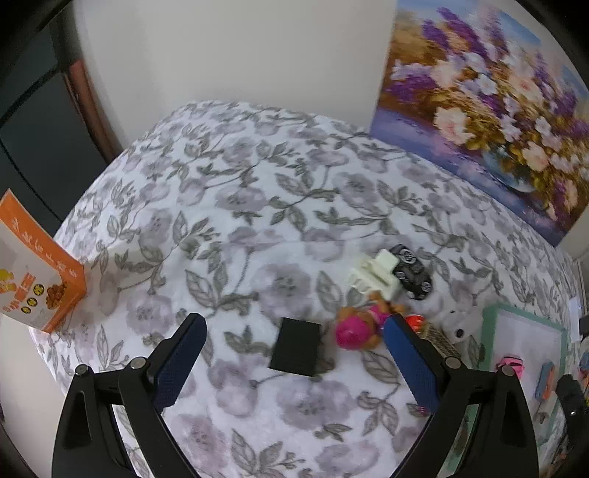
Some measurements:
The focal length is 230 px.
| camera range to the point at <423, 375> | 6.7 cm |
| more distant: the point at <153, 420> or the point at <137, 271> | The point at <137, 271> |
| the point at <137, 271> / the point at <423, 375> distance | 31.5 cm |
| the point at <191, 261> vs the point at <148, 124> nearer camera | The point at <191, 261> |
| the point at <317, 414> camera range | 18.2 cm |
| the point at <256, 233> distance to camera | 27.5 cm |
